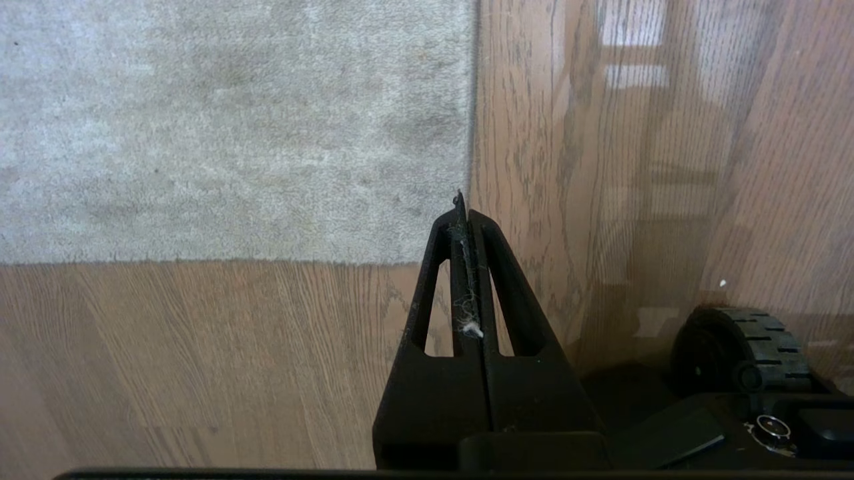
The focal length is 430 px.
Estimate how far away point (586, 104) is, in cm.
43.3
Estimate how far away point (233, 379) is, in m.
0.60
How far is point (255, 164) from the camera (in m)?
0.46
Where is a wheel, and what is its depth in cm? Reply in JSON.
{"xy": [736, 354], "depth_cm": 43.8}
